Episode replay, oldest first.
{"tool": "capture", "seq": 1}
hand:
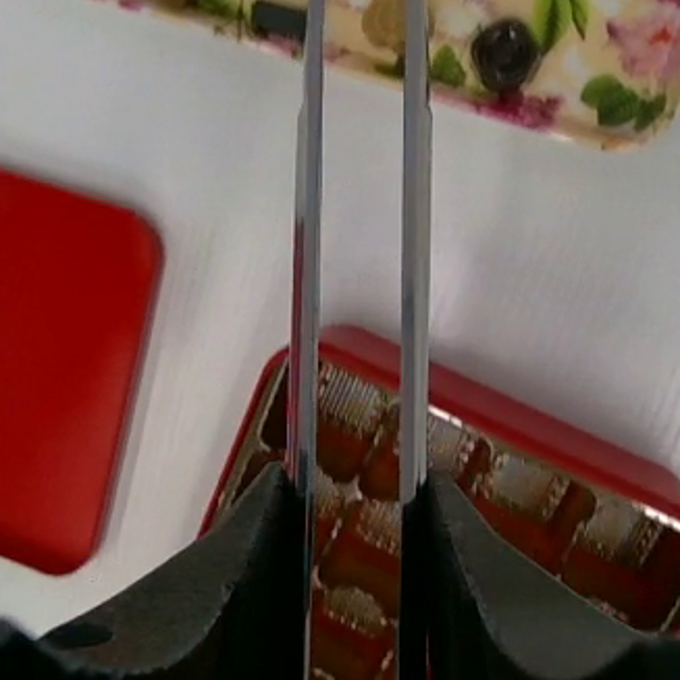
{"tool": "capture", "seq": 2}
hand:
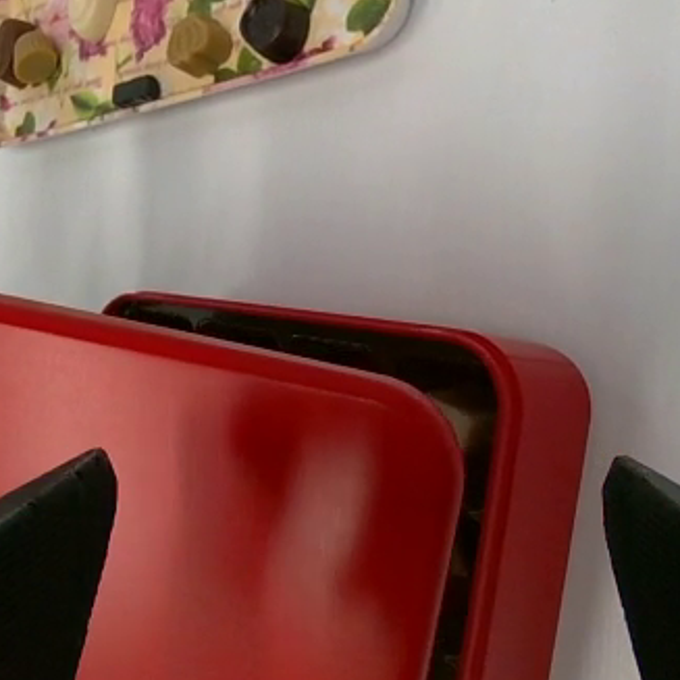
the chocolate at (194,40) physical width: 2.6 cm
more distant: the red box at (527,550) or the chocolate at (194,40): the chocolate
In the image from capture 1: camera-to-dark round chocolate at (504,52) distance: 30.8 cm
